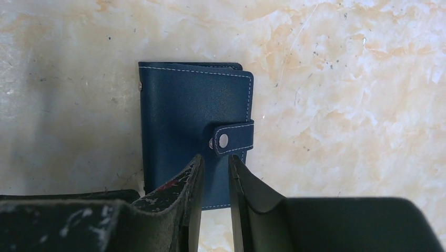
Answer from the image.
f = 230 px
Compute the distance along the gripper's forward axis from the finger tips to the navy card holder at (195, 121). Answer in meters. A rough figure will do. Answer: 0.02
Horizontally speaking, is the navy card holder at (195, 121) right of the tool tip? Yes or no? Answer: No
